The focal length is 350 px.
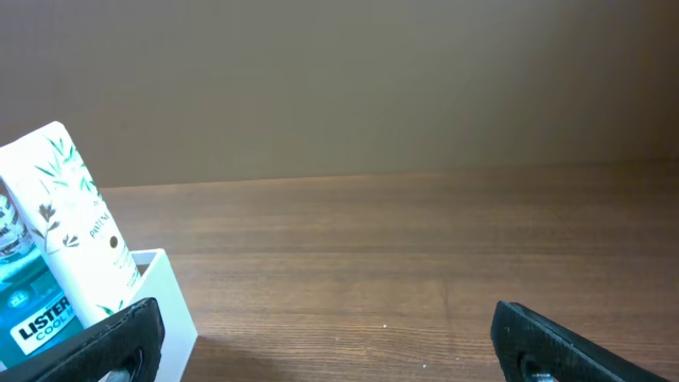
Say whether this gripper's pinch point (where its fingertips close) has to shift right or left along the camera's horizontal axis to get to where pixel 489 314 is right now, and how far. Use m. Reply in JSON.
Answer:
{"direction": "right", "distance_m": 0.143}

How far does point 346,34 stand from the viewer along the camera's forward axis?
51.6 cm

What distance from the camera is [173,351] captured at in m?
0.282

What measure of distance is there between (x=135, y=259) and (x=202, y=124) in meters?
0.369

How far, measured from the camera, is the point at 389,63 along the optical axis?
0.530m

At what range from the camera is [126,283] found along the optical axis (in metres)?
0.253

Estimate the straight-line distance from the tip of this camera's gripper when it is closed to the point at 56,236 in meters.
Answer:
0.211

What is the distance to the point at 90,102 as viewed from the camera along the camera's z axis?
60.0cm

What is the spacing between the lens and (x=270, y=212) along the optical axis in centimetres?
53.3

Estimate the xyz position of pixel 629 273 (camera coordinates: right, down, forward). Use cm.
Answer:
(30.0, 8.5, 34.9)

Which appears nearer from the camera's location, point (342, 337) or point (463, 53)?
point (342, 337)

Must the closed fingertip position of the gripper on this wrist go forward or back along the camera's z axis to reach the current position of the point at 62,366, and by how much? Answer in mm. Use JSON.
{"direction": "back", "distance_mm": 35}

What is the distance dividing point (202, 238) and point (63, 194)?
0.277 m

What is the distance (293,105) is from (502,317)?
526mm

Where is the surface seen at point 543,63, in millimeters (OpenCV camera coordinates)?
(312, -190, 513)

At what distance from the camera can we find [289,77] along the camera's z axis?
554mm

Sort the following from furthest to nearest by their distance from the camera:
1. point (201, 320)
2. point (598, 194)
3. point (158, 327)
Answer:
point (598, 194) > point (201, 320) > point (158, 327)

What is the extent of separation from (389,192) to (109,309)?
406 mm

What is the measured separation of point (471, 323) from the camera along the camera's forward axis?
313 millimetres

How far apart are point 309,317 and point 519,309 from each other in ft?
0.913

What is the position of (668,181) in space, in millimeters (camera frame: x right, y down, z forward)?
(490, -12, 503)

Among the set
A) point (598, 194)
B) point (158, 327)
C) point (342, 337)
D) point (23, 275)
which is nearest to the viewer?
point (158, 327)

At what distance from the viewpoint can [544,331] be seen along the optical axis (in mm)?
74

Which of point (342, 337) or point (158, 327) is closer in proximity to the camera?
point (158, 327)

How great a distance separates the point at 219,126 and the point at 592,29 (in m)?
0.595

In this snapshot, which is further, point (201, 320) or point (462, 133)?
point (462, 133)

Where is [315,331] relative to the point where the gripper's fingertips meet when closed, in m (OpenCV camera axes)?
(-0.019, 0.098, 0.226)
